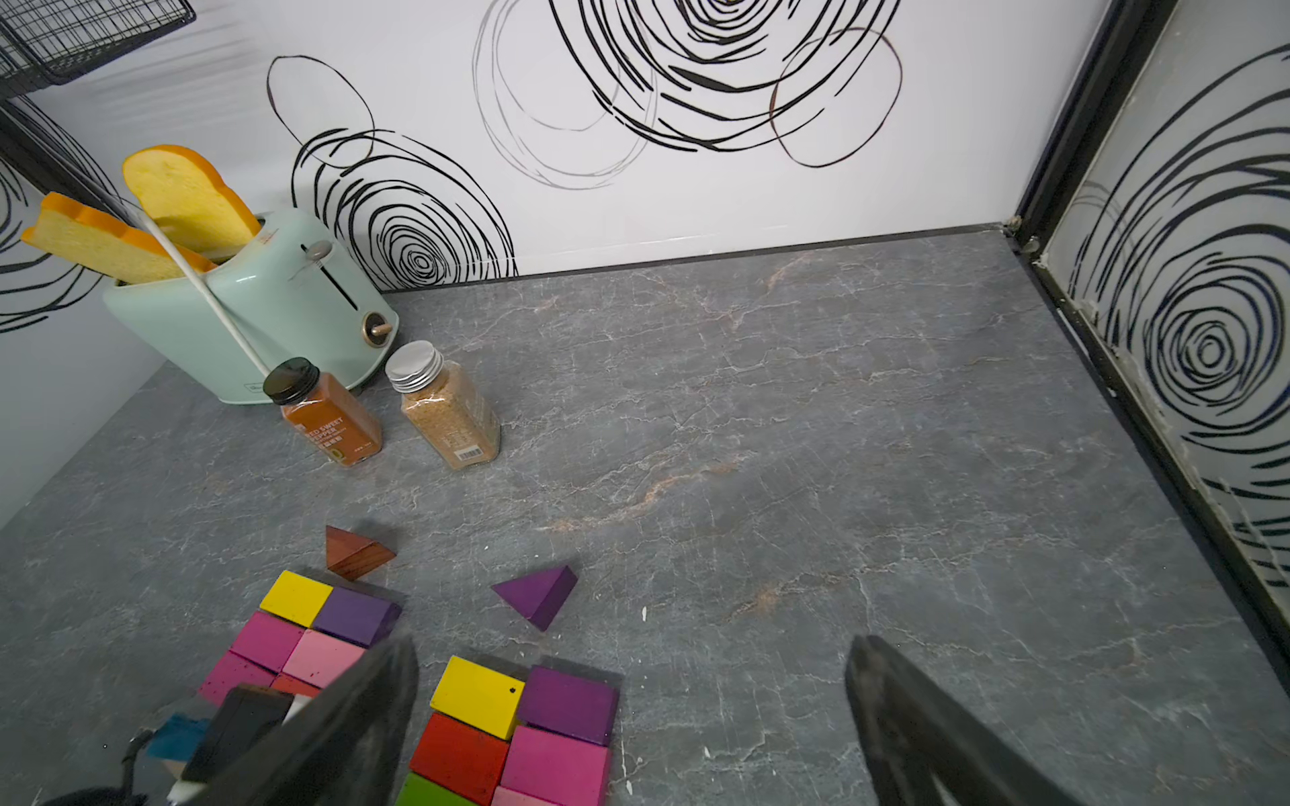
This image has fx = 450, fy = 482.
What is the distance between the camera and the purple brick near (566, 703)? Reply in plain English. The purple brick near (566, 703) sits 28.3 cm from the camera.
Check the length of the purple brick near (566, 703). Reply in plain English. The real-world length of the purple brick near (566, 703) comes to approximately 6.2 cm.
